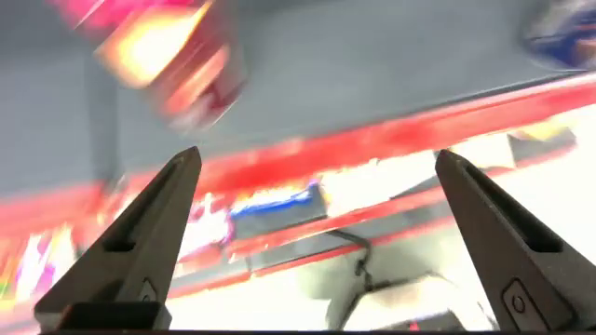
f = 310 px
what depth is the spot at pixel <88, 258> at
It's roughly 7.6 cm from the lens.
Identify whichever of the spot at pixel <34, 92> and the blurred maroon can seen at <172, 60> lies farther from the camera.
It's the spot at pixel <34, 92>.
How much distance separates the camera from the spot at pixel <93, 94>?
Estimated at 25.4 cm.
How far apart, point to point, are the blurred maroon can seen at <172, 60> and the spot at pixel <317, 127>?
I get 11.4 cm.
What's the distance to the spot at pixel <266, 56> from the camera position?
I'd say 27.2 cm.
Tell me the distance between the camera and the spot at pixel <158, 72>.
I'd say 18.8 cm.
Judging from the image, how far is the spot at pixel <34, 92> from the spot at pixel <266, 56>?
Around 19.9 cm.
